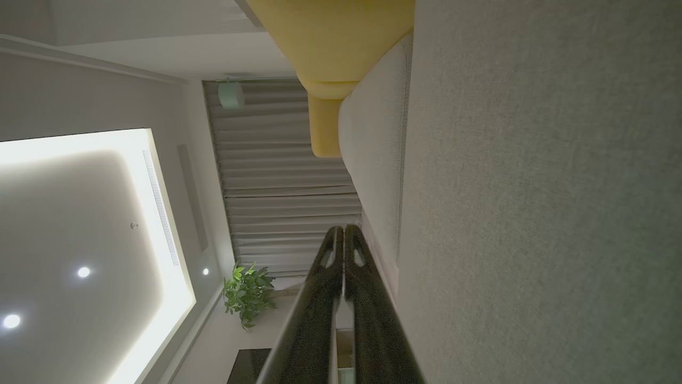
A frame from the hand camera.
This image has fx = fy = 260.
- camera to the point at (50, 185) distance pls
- Approximately 177.4 centimeters.
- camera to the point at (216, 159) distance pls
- Approximately 373.2 centimeters.
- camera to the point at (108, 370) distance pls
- Approximately 215.9 centimeters.
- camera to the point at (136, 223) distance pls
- Approximately 260.8 centimeters.
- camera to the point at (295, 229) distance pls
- Approximately 411.0 centimeters.
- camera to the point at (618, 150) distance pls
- Approximately 10.1 centimeters.
